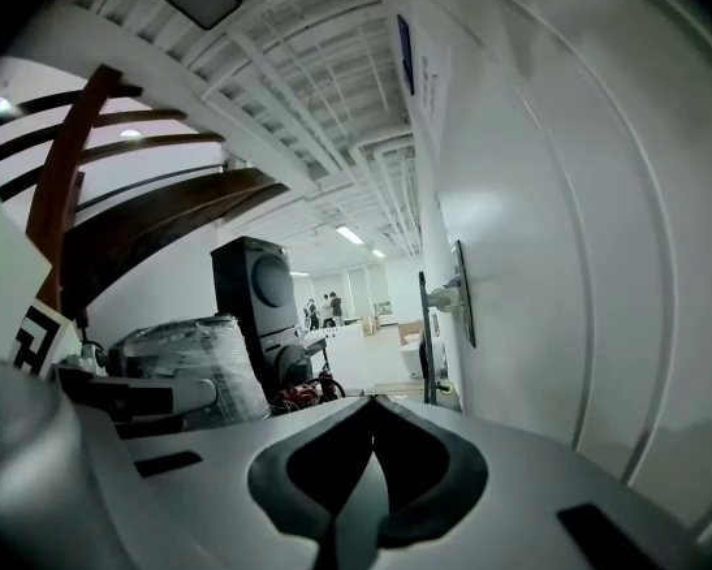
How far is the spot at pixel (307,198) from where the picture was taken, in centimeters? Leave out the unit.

228.0

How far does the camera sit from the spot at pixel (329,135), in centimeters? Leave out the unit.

160.6

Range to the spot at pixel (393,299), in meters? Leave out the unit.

6.098

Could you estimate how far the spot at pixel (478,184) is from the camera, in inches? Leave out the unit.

12.1

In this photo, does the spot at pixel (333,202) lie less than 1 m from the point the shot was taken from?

No.

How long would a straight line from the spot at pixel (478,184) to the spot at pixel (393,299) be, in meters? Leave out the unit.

5.908

